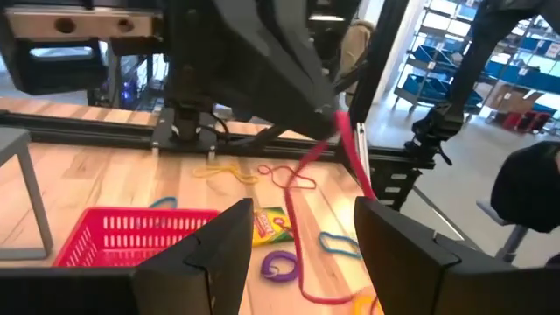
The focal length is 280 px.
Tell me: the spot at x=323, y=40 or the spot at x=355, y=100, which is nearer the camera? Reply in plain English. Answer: The spot at x=323, y=40.
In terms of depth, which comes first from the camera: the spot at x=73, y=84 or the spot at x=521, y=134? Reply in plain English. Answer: The spot at x=73, y=84 is in front.
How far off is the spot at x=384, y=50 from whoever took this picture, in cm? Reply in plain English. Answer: That's 56.0 cm.
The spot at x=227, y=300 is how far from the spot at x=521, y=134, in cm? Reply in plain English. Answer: Looks like 659.7 cm.
